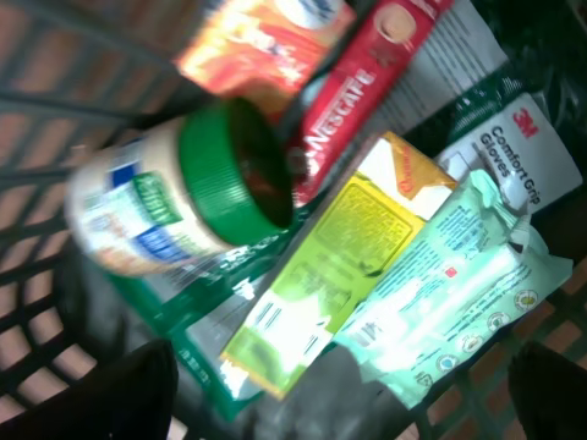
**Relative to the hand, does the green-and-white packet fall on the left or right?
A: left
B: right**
B

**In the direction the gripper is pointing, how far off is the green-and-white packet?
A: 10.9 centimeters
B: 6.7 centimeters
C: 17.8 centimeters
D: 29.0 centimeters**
A

